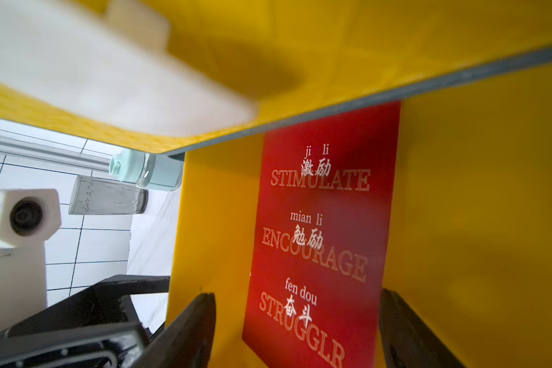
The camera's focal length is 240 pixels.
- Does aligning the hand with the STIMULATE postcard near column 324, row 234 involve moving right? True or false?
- True
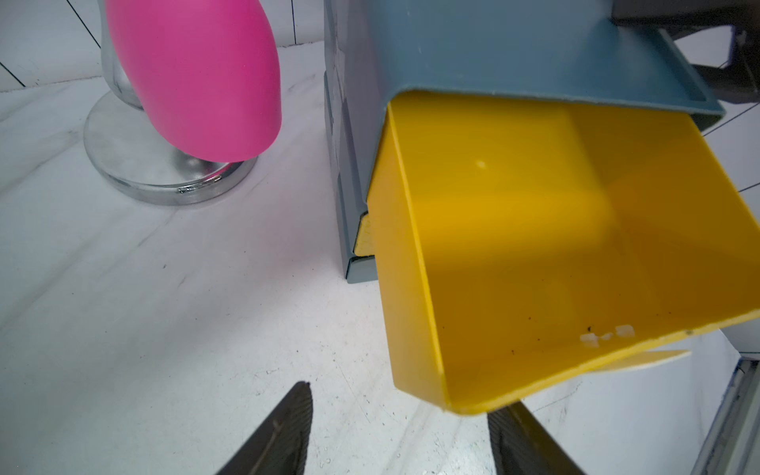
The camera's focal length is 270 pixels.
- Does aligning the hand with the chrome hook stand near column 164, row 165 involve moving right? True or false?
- False
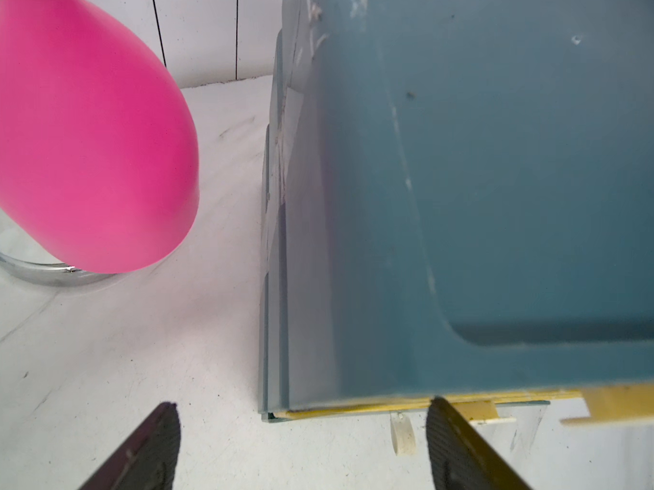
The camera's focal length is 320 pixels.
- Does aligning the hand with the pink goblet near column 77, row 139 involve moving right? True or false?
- False
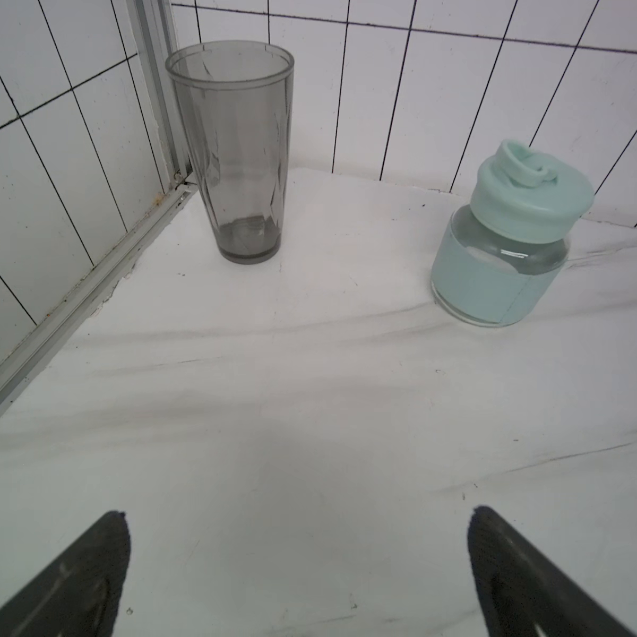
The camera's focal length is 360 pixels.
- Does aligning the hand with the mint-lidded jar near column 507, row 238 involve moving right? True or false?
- True
